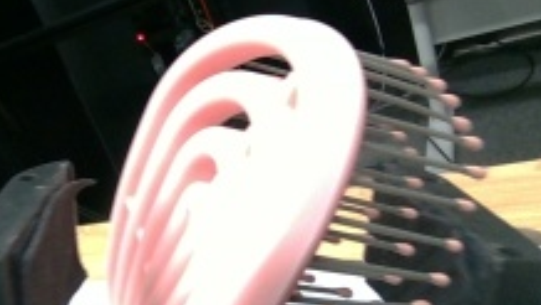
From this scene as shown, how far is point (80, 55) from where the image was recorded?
1336 millimetres

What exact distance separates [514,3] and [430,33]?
0.670 feet

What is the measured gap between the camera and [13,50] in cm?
115.4

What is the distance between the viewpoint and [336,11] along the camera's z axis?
5.352 feet

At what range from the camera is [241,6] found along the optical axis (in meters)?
1.747

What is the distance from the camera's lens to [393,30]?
1607 millimetres

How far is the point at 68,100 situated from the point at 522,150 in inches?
45.14

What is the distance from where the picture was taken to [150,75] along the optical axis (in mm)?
1583

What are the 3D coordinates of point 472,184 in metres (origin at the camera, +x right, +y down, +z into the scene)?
(0.125, 0.021, 0.366)

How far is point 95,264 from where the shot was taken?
0.408m

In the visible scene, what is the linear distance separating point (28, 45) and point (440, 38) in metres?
1.084

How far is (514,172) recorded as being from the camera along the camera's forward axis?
36.6 centimetres

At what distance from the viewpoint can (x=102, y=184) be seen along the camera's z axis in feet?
4.679

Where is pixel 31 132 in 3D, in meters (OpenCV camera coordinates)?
(-0.623, -0.054, 1.331)

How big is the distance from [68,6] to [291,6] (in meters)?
0.636

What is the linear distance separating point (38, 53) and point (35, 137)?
225 mm

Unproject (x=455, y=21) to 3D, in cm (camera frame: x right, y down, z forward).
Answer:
(48.0, -34.6, 156.0)
